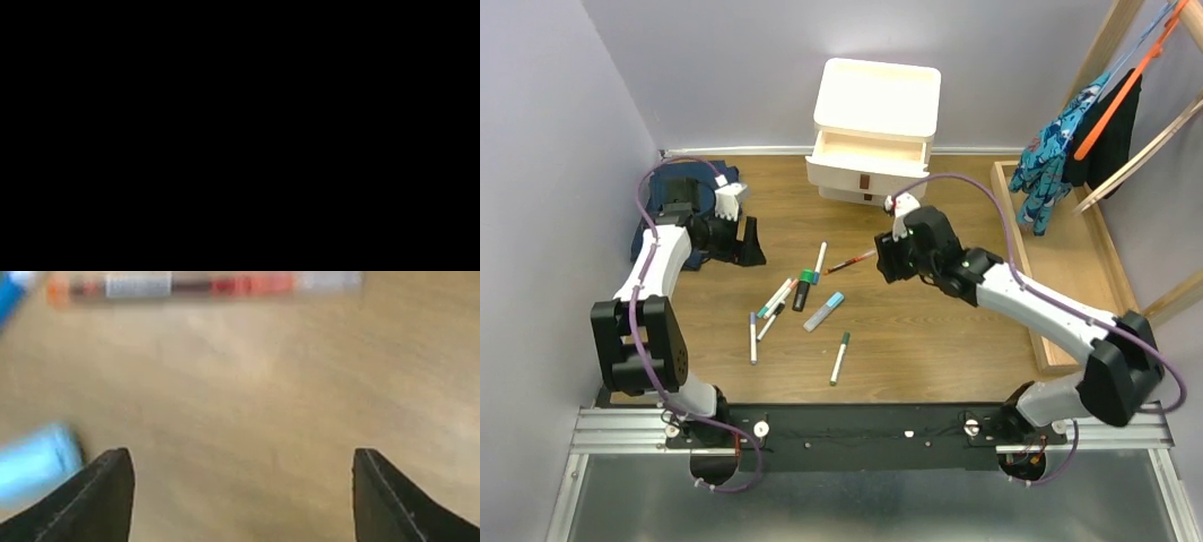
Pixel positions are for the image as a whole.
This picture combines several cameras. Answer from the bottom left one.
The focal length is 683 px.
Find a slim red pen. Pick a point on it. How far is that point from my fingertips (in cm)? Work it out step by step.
Where the fingertips would meet: at (240, 465), depth ≈ 14.9 cm
Slim red pen: at (203, 284), depth ≈ 30.4 cm
Forward = object depth - fingertip depth = 30.4 - 14.9 = 15.5 cm
Right of the fingertips ≈ -2.3 cm
Down from the fingertips ≈ -6.0 cm
Straight-line distance = √(forward² + right² + down²) = √(15.5² + (-2.3)² + (-6.0)²) = 16.8 cm
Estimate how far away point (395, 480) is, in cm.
12.2
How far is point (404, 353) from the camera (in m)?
0.301
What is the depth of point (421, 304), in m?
0.302
